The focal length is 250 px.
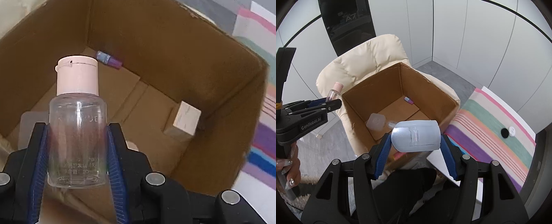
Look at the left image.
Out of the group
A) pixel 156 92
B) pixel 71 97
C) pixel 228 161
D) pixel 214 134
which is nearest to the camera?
pixel 71 97

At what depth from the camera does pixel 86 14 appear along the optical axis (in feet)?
1.324

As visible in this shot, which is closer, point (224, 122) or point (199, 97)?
point (224, 122)

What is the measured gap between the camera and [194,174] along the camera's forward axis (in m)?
0.376

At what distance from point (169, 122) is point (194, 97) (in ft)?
0.211

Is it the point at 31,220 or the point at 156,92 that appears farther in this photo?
the point at 156,92

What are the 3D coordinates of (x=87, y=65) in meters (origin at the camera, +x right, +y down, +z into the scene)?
(-0.024, -0.022, 0.120)

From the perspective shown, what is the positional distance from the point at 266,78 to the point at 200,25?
118 mm

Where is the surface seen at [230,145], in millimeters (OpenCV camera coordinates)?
(125, 47, 325)

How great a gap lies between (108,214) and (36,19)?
320mm

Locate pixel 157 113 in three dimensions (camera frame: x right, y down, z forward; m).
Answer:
(0.038, 0.003, 0.491)

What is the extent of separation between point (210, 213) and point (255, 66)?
1.024ft

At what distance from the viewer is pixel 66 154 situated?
0.374 ft

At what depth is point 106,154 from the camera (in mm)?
122

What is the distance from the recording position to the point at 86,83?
0.116 m

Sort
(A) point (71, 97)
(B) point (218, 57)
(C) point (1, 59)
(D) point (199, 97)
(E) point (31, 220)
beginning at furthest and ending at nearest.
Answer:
(D) point (199, 97), (B) point (218, 57), (C) point (1, 59), (A) point (71, 97), (E) point (31, 220)

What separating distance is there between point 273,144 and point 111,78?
369 mm

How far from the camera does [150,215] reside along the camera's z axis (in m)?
0.074

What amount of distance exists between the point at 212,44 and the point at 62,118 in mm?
296

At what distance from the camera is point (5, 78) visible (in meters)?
0.292

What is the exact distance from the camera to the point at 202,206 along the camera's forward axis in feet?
0.267

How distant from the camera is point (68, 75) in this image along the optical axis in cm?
11.6

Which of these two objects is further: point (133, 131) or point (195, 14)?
point (133, 131)
